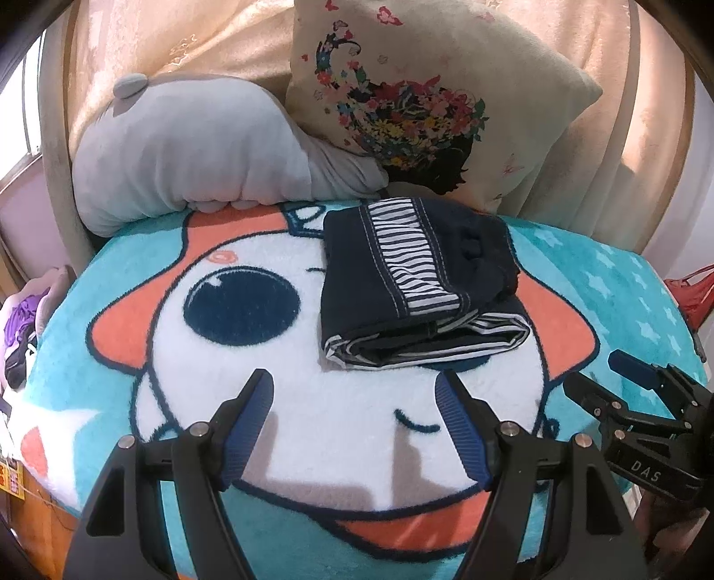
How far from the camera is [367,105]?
0.23 metres

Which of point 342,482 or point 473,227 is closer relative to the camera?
point 342,482

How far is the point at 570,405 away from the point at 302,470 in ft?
0.69

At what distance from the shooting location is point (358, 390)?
6.72 inches

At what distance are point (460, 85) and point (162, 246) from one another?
36.4 centimetres

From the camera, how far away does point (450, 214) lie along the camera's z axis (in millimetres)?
200

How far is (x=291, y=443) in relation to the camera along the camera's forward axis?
0.469 ft

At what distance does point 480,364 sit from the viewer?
0.621 ft

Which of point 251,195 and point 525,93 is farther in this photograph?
point 251,195

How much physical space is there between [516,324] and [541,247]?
0.690 feet

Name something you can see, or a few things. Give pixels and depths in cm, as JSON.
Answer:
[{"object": "dark navy pants", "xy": [415, 286], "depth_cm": 16.9}, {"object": "grey plush pillow", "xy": [201, 152], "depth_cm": 22.0}, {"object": "cream floral cushion", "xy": [424, 98], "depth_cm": 20.7}, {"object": "cartoon blanket", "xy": [313, 428], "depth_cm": 15.1}]

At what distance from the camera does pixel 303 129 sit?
28.3cm

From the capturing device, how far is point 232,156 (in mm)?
236

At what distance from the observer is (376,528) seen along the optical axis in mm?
111

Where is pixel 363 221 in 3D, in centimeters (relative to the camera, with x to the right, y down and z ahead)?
(0.7, -6.3, 21.3)

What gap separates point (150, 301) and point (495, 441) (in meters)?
0.27

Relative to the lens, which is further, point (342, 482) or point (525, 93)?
point (525, 93)

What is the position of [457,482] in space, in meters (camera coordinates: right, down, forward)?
(0.062, 0.110, 0.130)
